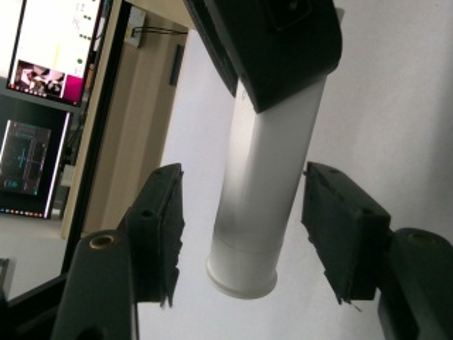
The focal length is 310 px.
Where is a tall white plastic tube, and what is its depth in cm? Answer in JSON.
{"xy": [271, 133], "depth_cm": 8.4}
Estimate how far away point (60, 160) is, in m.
1.713
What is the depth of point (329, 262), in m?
0.082
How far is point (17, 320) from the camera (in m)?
0.061
